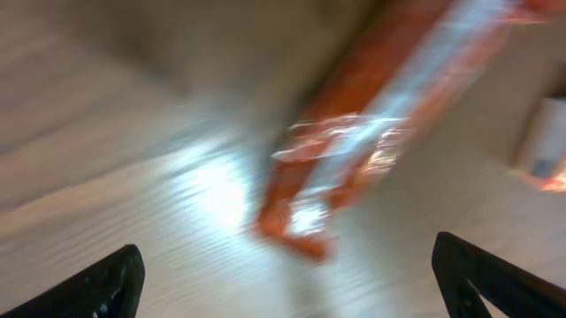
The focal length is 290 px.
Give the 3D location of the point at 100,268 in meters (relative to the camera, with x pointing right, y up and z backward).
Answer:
(-0.047, -0.029, -0.074)

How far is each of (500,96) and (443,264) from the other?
5.08 inches

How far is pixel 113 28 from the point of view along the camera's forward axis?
11.8 centimetres

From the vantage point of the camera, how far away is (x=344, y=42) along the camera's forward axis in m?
0.136

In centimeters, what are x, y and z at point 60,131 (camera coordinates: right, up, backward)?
(-10.2, 1.2, -13.2)

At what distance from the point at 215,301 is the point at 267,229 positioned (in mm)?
75

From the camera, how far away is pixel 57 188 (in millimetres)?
146

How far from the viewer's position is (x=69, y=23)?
0.114m

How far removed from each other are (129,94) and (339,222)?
141mm

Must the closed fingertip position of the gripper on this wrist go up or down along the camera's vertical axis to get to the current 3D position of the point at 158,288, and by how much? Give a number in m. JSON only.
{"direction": "down", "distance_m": 0.052}

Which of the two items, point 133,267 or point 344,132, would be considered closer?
point 133,267

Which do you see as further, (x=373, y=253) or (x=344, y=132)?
(x=373, y=253)

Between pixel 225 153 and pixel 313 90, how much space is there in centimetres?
5.6

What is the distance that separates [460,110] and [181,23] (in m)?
0.154

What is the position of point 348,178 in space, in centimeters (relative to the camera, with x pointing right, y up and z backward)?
(3.9, -1.2, -16.2)

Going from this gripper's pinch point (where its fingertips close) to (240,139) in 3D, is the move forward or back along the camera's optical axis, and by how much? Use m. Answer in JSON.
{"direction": "forward", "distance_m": 0.055}

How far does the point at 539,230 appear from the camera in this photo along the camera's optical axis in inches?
9.01

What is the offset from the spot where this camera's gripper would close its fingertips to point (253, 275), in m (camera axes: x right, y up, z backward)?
(-0.018, -0.046, -0.103)

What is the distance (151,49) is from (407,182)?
161 millimetres

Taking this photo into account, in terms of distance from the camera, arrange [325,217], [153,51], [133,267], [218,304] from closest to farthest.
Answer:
[133,267] < [153,51] < [325,217] < [218,304]

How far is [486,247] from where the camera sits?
0.228 meters

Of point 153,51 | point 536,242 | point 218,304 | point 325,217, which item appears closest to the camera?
point 153,51

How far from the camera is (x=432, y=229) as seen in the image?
20.7 centimetres

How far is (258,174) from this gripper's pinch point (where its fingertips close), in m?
0.072

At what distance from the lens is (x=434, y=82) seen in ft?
0.468

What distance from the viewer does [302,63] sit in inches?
5.39

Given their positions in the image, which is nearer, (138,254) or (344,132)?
(138,254)
